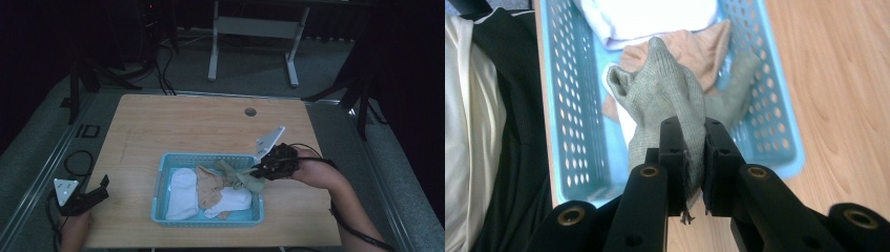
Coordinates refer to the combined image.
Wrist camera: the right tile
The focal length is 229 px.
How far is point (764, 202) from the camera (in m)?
0.059
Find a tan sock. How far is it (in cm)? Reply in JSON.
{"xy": [702, 42], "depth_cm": 28.6}
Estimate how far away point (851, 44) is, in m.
0.315
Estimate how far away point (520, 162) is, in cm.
28.0
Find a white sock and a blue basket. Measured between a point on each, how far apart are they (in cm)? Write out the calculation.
White sock: pixel (644, 16), depth ≈ 28.4 cm
Blue basket: pixel (566, 130), depth ≈ 20.7 cm
Gap in the image plane ≈ 15.5 cm
Depth gap = 28.4 − 20.7 = 7.7 cm
Straight-line distance = √(gap in the image plane² + depth gap²) = √(15.5² + 7.7²) = 17.3 cm
